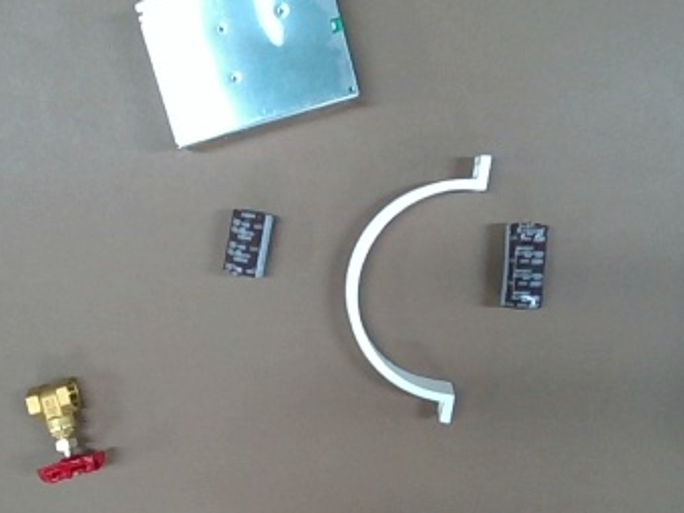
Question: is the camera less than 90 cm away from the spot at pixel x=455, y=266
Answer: Yep.

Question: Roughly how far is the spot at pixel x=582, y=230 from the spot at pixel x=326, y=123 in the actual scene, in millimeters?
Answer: roughly 208 mm

